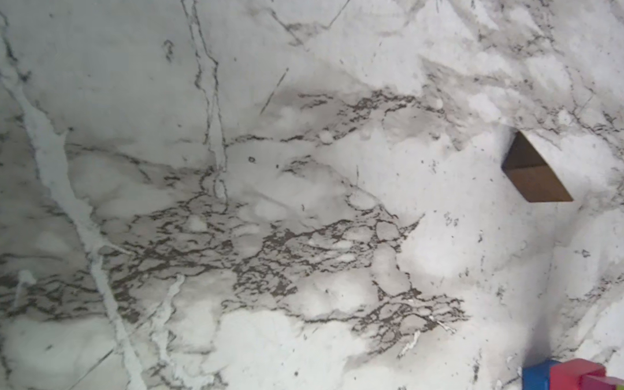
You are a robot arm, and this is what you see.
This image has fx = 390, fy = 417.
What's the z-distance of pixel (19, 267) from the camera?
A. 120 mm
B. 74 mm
A
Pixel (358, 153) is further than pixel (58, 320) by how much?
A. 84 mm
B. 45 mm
B
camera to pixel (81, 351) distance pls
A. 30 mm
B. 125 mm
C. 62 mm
B
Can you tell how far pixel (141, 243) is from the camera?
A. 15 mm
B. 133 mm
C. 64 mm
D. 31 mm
B
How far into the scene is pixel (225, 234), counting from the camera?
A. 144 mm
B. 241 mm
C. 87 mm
A
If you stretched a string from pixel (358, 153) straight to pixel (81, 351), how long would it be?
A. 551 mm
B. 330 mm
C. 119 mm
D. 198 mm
C
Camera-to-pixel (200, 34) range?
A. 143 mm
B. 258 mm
A
